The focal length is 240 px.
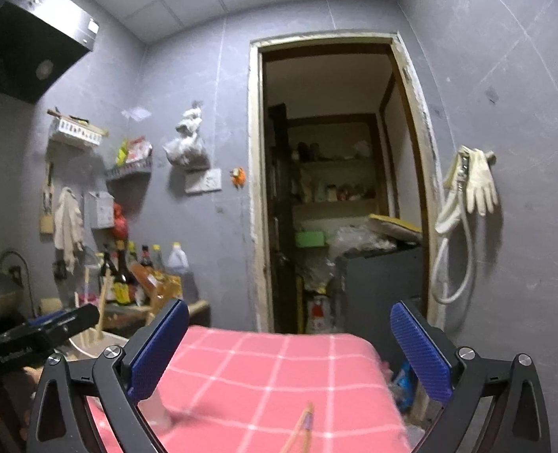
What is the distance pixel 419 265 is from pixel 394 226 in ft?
0.88

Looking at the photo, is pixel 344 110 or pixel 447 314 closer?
pixel 447 314

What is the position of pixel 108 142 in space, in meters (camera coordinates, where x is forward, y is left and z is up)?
(0.981, 0.889, 0.438)

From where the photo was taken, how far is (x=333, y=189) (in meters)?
2.16

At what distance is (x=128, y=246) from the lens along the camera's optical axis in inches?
39.30

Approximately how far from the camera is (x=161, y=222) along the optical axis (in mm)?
1019

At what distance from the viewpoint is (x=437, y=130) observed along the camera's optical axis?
0.79 m

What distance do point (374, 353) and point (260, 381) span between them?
260 millimetres

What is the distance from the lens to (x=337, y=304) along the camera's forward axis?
1.62 meters

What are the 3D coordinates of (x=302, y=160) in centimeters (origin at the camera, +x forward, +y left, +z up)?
(220.2, -21.5, 61.7)

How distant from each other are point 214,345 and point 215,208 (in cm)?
59.0

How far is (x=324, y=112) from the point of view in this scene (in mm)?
2115

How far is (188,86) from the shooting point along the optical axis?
1.02 m

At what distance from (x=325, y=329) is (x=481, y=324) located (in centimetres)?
130.6

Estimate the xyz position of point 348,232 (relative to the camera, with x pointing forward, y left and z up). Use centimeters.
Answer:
(137.7, -40.2, -3.5)

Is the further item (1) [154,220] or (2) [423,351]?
(1) [154,220]

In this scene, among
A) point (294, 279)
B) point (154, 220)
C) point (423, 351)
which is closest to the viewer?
point (423, 351)

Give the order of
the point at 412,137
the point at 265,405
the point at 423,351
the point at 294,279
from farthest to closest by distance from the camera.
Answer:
the point at 294,279, the point at 412,137, the point at 265,405, the point at 423,351

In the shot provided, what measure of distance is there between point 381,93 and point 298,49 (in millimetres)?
1085

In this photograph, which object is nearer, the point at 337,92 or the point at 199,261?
the point at 199,261

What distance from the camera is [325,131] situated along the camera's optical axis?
7.197 ft

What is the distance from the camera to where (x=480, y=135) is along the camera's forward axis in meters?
0.56

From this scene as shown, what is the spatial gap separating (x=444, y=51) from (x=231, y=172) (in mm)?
1048
